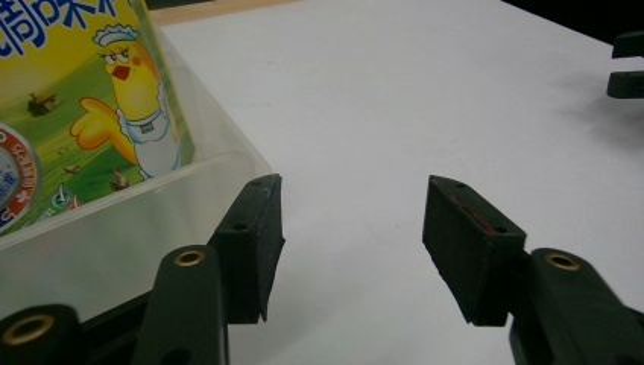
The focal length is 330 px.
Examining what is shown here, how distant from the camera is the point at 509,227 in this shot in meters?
0.073

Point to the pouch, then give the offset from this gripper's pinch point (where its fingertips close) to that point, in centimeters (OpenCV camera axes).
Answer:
(82, 114), offset (-11.2, -3.6, 2.6)

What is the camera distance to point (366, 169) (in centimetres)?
24.8

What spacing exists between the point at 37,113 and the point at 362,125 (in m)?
0.213

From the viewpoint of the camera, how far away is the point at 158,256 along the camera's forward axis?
137mm

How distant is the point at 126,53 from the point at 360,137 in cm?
17.3

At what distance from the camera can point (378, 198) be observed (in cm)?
23.1

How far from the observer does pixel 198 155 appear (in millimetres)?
234

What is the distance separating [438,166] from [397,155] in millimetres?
33

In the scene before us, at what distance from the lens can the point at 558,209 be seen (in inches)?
9.43

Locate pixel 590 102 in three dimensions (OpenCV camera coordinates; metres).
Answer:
(0.277, -0.083, 0.339)

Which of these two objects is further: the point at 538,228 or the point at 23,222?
the point at 538,228

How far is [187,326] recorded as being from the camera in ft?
0.170

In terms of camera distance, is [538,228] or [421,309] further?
[538,228]

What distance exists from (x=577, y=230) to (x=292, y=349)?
0.687 ft

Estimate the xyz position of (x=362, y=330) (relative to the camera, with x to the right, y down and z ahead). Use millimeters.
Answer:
(21, 77, 171)

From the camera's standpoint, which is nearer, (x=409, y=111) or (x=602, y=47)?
(x=409, y=111)

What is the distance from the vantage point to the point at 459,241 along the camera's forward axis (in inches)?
3.25

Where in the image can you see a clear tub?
[135,228]
